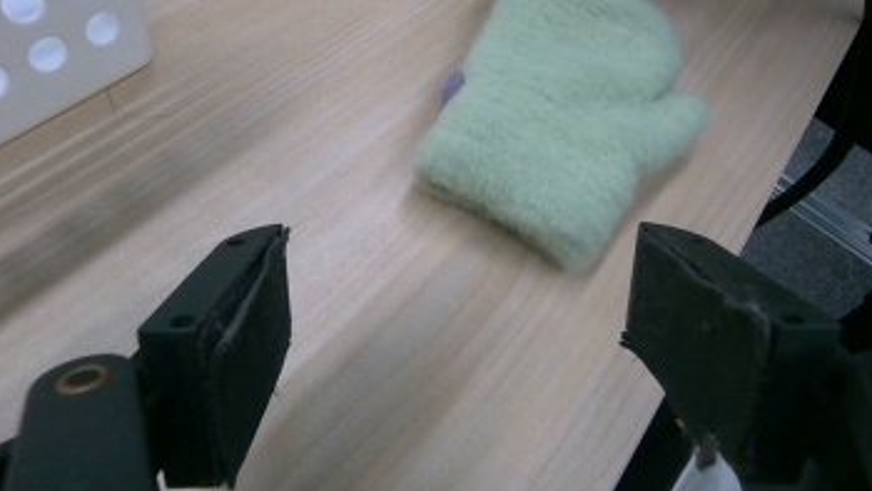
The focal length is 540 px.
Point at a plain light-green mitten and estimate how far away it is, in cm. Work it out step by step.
Location: (564, 108)
Edge pixels: (469, 53), (663, 166)
Span in the image = sqrt((663 - 469)^2 + (166 - 53)^2) = 225 px
Actual span ≈ 6.9 cm
Depth = focal length * actual span / span in the image = 540 * 6.9 / 225 = 16.6 cm
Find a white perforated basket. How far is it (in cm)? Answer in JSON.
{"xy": [1, 33], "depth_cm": 11.9}
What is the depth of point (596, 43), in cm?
17.8
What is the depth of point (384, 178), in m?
0.162
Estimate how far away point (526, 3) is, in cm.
18.4
